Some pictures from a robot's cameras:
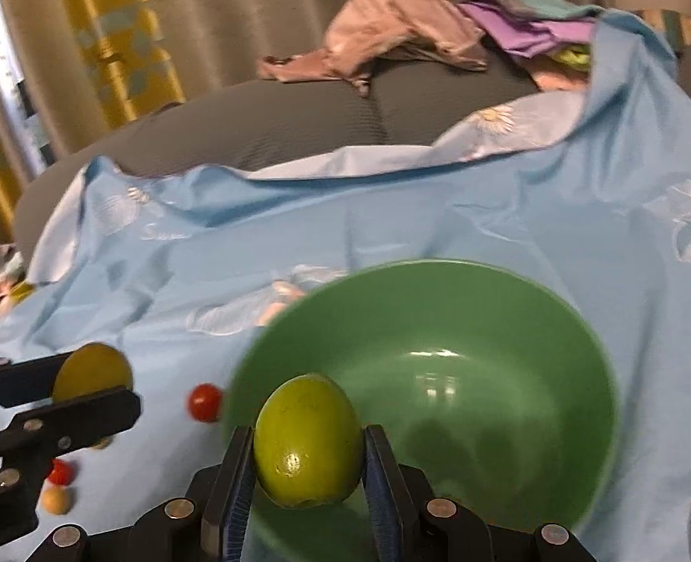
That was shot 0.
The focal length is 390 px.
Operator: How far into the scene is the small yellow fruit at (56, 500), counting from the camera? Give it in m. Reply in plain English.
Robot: The estimated depth of the small yellow fruit at (56, 500) from the camera is 0.206 meters.
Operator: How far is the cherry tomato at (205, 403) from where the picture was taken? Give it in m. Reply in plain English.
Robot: The cherry tomato at (205, 403) is at a depth of 0.265 meters.
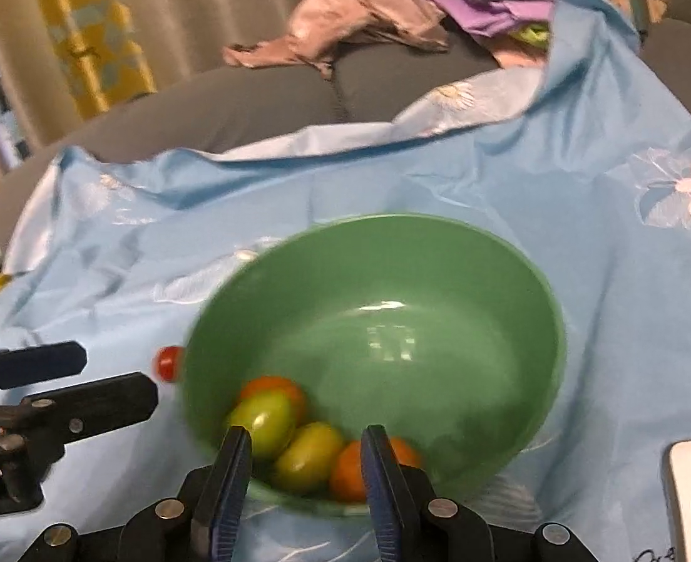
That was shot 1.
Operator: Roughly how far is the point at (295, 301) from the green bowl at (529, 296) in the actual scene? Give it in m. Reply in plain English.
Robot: The distance from the point at (295, 301) to the green bowl at (529, 296) is 0.163 meters.
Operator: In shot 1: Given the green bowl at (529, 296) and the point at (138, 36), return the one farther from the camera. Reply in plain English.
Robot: When the green bowl at (529, 296) and the point at (138, 36) are compared by camera distance, the farther is the point at (138, 36).
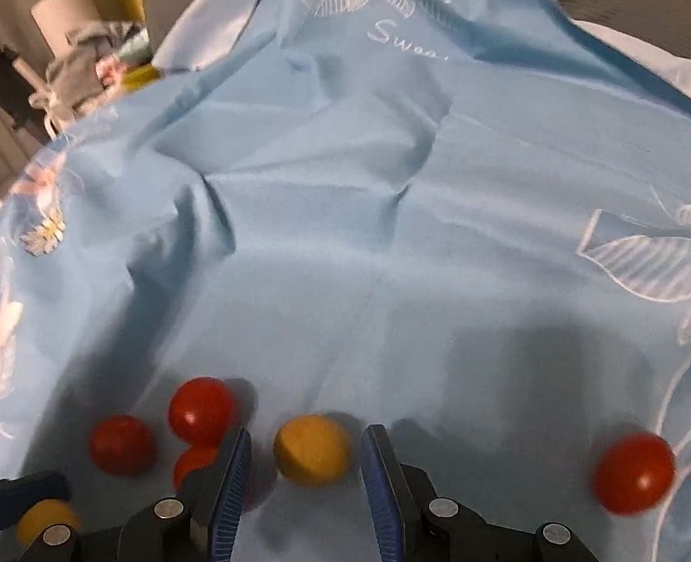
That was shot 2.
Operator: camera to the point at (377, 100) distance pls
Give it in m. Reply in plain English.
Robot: The camera is separated from the point at (377, 100) by 0.225 meters.
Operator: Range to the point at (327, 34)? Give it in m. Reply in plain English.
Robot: The point at (327, 34) has a depth from the camera of 0.339 meters.
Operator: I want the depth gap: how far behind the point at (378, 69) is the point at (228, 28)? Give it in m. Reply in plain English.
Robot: Behind the point at (378, 69), at a greater camera distance, sits the point at (228, 28), by 0.102 meters.
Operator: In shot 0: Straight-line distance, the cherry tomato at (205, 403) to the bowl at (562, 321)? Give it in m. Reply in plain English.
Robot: The real-world distance between the cherry tomato at (205, 403) and the bowl at (562, 321) is approximately 0.252 meters.
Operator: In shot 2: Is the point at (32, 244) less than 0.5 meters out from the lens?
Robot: yes
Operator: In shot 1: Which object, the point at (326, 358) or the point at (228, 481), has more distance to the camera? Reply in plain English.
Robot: In terms of distance to the camera, between the point at (326, 358) and the point at (228, 481) the larger belongs to the point at (326, 358).
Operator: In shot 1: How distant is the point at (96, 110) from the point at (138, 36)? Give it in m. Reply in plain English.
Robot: Measured in 3D, the distance from the point at (138, 36) to the point at (96, 110) is 0.246 meters.
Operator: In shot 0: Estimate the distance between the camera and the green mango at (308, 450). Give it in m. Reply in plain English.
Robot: The distance from the camera to the green mango at (308, 450) is 0.093 meters.
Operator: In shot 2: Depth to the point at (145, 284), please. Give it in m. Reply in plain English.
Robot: The point at (145, 284) appears at a camera distance of 0.163 meters.
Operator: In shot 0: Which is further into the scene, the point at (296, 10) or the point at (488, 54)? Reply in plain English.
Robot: From the camera's viewpoint, the farther of the point at (296, 10) and the point at (488, 54) is the point at (296, 10).
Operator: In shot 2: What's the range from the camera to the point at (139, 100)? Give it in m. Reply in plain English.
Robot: The point at (139, 100) lies at roughly 0.373 meters from the camera.
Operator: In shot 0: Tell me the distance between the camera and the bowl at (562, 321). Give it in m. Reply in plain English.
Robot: The bowl at (562, 321) is at a depth of 0.202 meters.
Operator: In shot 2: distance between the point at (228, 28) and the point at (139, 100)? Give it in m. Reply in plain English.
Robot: The distance of the point at (228, 28) from the point at (139, 100) is about 0.144 meters.
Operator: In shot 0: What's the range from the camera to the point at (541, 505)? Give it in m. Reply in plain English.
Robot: Relative to the camera, the point at (541, 505) sits at a depth of 0.168 meters.
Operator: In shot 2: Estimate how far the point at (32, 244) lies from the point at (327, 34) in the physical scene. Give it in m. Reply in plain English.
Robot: Measured in 3D, the distance from the point at (327, 34) to the point at (32, 244) is 0.336 meters.
